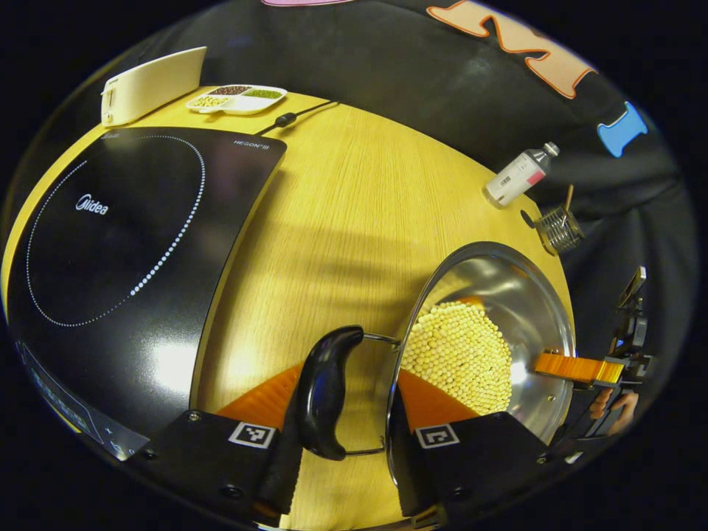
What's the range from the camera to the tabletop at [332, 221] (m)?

0.222

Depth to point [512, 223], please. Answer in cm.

38.4

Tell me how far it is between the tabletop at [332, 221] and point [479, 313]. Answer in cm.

18.1

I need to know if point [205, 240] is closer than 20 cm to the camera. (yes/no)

Yes.

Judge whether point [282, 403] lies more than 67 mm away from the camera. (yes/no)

Yes.

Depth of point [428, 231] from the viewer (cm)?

26.7

